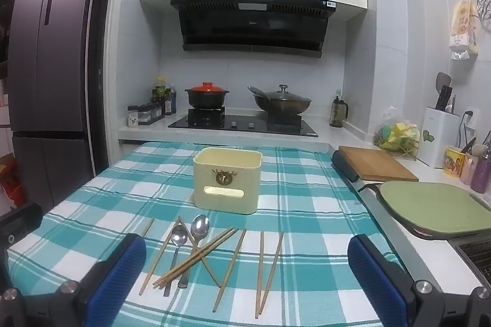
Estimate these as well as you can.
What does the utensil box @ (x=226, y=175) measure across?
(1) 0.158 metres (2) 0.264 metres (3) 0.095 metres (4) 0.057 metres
1

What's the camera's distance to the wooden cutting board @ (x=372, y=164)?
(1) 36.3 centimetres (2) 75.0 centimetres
2

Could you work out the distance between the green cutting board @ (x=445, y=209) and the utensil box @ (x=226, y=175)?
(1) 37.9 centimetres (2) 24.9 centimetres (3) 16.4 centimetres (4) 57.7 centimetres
4

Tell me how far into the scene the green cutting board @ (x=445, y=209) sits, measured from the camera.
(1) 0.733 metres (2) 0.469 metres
2

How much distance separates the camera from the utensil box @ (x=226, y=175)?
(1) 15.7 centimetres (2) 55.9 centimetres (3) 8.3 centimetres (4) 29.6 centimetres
2

